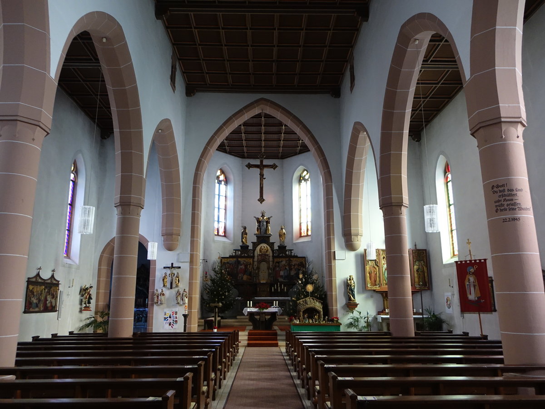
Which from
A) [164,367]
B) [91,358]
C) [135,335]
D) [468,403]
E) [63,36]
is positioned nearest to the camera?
[468,403]

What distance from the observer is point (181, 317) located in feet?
48.3

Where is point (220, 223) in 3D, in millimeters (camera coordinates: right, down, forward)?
(-2760, 992, 22469)

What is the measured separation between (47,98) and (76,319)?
11.1m

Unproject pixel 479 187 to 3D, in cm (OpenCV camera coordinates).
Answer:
(603, -51, 1245)

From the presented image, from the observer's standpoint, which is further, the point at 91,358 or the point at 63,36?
the point at 63,36

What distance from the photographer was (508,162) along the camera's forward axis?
517 cm

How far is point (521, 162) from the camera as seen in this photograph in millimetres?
5180

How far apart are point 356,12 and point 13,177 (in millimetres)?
9643

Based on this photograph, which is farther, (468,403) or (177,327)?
(177,327)

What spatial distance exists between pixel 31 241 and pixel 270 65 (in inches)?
357

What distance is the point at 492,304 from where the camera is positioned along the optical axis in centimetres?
1132

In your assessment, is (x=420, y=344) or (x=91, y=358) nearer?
(x=91, y=358)

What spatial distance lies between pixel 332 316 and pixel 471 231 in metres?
5.37

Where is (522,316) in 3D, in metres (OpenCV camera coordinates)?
(2.82, 1.27, 4.81)

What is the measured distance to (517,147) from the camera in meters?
5.24

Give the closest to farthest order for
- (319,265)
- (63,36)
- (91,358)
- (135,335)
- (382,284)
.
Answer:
(91,358)
(63,36)
(135,335)
(382,284)
(319,265)

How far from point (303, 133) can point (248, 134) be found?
14.8 ft

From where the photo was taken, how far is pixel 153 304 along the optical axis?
49.1 feet

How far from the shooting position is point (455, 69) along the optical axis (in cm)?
1234

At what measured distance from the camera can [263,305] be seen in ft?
51.2

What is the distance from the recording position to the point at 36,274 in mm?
11898

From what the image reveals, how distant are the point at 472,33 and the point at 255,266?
53.5 ft
